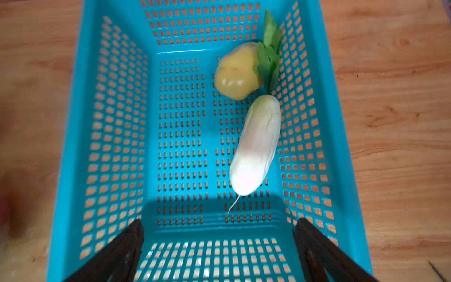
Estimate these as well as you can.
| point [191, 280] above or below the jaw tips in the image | below |
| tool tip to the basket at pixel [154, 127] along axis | 17.5 cm |
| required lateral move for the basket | left |
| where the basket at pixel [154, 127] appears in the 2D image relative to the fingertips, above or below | above |
